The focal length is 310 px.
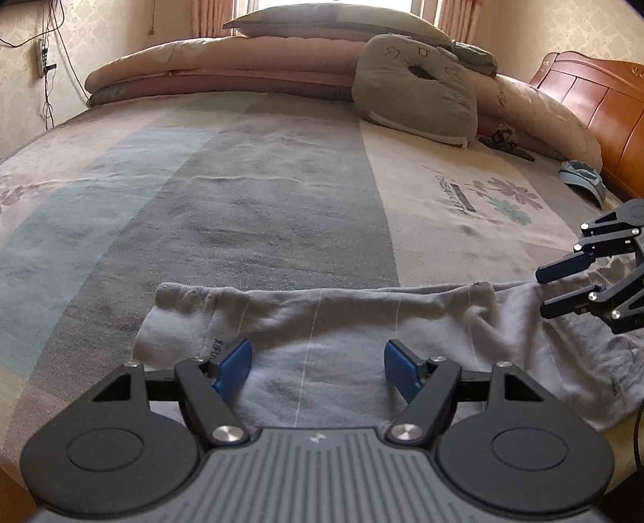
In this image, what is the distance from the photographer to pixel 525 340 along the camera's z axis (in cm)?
17.7

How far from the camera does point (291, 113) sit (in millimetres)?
577

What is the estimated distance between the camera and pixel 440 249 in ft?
0.839

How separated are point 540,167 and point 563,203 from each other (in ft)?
0.813

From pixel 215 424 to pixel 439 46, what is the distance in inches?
39.01

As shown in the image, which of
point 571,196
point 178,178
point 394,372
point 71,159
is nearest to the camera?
point 394,372

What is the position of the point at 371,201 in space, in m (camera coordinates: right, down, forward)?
(0.050, -0.062, 0.305)

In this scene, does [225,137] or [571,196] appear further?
[571,196]

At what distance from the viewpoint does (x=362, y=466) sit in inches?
1.87

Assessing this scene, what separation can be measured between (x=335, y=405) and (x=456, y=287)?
0.427 ft

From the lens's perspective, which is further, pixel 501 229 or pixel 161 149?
pixel 161 149

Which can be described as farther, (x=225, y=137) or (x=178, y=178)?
(x=225, y=137)

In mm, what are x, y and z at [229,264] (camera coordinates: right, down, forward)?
(-66, 2, 212)

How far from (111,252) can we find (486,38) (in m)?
2.847

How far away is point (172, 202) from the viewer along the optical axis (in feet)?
0.884

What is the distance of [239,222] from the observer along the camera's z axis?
0.251 m

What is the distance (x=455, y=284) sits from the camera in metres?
0.215

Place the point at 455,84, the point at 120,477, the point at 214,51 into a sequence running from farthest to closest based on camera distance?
the point at 214,51
the point at 455,84
the point at 120,477

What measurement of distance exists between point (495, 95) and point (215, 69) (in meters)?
0.821

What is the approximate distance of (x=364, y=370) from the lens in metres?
0.156

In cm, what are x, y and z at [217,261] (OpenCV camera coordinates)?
(-7.7, -0.1, 21.3)

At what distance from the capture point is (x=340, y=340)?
169mm

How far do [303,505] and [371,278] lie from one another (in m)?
0.185
